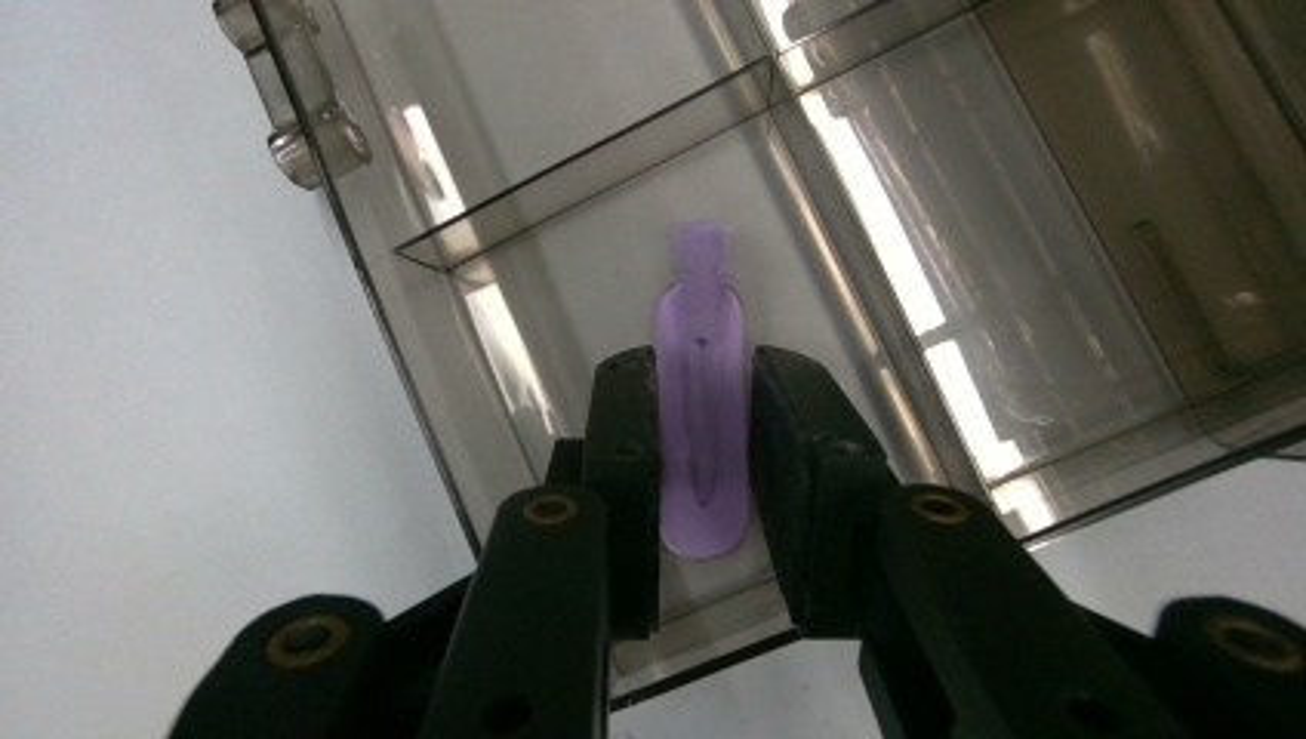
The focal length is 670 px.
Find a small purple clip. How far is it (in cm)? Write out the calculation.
Position in the image: (700, 417)
Edge pixels: (661, 391), (747, 390)
Span in the image = √((747 − 661)² + (391 − 390)²) = 86 px
Real span ≈ 1.2 cm
Distance = focal length × real span ÷ span in the image = 670 × 1.2 ÷ 86 = 9.3 cm
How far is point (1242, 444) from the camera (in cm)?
10.2
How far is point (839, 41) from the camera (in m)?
0.11
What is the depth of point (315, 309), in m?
0.12
